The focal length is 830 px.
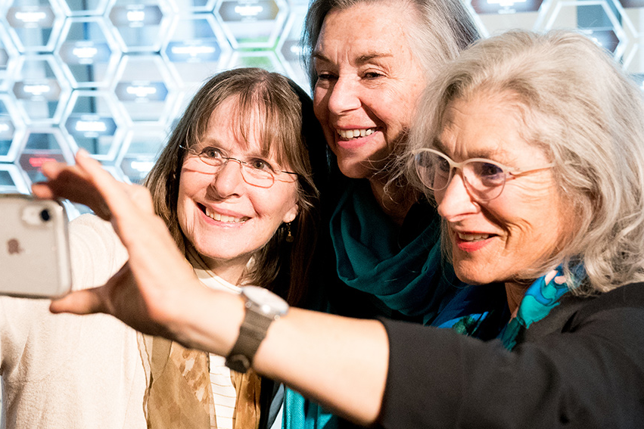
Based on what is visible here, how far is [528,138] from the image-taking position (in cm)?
93

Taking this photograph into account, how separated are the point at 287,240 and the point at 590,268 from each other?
28.6 inches

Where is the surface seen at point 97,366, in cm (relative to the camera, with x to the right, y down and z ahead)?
(-32, 21, 118)

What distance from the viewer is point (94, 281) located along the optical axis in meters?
1.18

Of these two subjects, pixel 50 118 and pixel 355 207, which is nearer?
pixel 355 207

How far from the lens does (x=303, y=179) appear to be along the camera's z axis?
1491 millimetres

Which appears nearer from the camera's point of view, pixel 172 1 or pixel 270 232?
pixel 270 232

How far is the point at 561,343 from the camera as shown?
743 mm

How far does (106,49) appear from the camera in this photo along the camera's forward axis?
2950 mm

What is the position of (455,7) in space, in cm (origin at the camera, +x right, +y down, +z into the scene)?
(25, -39, 152)

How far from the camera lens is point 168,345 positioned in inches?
49.2

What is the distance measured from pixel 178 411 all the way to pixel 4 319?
284mm

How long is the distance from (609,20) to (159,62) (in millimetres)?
1486

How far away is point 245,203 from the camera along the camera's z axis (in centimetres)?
137

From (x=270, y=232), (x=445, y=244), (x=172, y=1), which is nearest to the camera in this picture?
(x=445, y=244)

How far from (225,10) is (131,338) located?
1760 mm

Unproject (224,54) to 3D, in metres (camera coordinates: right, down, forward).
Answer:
(-0.33, -0.54, 2.78)

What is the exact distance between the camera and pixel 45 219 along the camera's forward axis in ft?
2.25

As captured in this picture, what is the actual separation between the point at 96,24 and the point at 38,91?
34 centimetres

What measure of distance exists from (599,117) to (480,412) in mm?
440

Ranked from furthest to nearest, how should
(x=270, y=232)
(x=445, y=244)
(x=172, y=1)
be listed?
(x=172, y=1) > (x=270, y=232) > (x=445, y=244)

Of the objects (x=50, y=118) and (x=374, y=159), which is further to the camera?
(x=50, y=118)

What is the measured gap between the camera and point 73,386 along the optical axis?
1.16 metres
